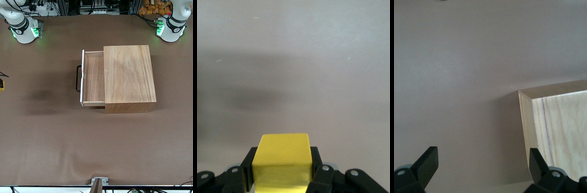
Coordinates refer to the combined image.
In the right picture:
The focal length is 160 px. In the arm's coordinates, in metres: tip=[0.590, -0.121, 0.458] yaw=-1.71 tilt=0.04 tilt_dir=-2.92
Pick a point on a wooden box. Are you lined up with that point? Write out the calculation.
Wooden box: pixel (573, 128)
Spot straight below the gripper: (489, 99)
Offset right in the picture: about 0.233 m
Offset up in the picture: about -0.059 m
Picture right, in the arm's axes = (cos(yaw), sin(yaw)) = (cos(-1.71), sin(-1.71)) = (-0.139, -0.990)
Picture up, in the arm's axes = (-sin(yaw), cos(yaw)) = (0.990, -0.139)
Move = offset right * picture right + offset up * picture up = 0.233 * (-0.139, -0.990) + (-0.059) * (0.990, -0.139) = (-0.091, -0.222) m
New position = tip + move = (0.590, -0.121) + (-0.091, -0.222) = (0.499, -0.343) m
Length of the move = sqrt((-0.091)^2 + (-0.222)^2) = 0.240 m
Lined up (within 0.02 m)? 0.240 >= 0.02, so no
